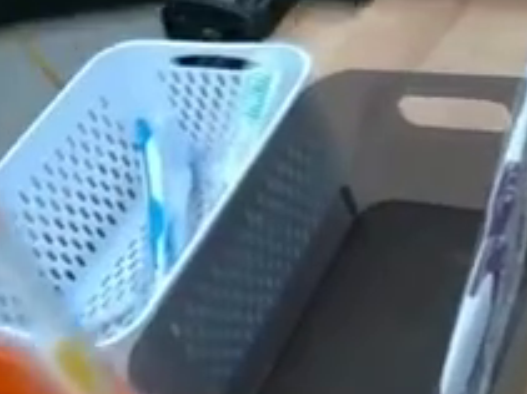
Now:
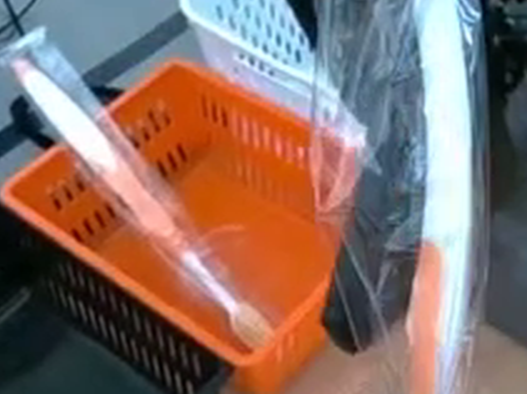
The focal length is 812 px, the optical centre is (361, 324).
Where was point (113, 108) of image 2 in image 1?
out of view
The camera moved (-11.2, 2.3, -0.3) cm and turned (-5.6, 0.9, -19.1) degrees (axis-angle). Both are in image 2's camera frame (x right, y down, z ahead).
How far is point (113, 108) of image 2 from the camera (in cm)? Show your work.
Same point in image 1: out of view, so can't triangulate
Estimated depth ≈ 37.3 cm
